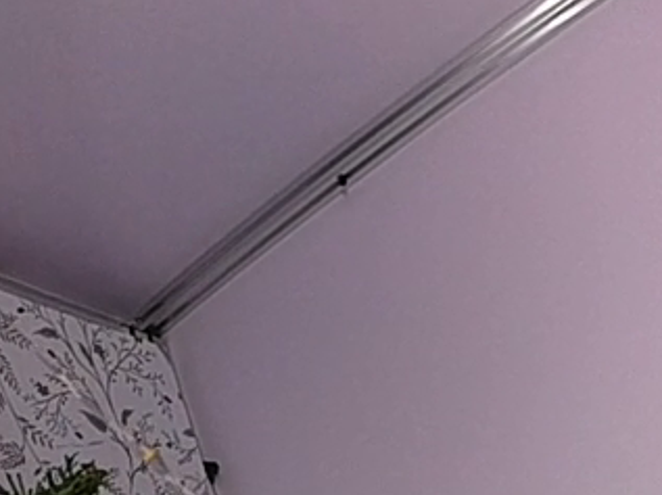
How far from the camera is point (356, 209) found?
74.6 centimetres

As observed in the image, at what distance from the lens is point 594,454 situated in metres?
0.536

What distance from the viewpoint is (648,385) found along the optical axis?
531 mm

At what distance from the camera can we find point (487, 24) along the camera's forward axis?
0.691 metres

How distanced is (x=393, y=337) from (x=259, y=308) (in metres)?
0.170

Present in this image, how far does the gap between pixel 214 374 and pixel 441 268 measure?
0.938 ft

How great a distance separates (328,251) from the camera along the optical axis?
2.451ft

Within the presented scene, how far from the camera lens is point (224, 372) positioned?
77.1cm

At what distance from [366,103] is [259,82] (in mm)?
124

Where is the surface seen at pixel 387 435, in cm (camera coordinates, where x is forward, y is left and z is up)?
(64.3, -5.1, -17.4)

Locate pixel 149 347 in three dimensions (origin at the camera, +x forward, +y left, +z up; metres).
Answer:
(0.770, 0.203, -0.109)

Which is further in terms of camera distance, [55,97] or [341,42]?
[341,42]

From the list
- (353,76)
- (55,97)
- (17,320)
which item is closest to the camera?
(55,97)

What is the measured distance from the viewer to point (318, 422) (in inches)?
27.02

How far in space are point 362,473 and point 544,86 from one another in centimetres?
41.6

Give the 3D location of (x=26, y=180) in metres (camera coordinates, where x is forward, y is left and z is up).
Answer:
(0.621, 0.284, 0.063)

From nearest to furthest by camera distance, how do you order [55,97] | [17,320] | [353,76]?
[55,97] → [17,320] → [353,76]

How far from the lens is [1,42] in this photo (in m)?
0.510

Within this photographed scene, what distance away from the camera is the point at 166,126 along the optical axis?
644mm

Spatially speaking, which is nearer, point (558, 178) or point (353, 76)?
point (558, 178)

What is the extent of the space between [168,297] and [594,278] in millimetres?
481

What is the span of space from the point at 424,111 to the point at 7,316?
457 millimetres
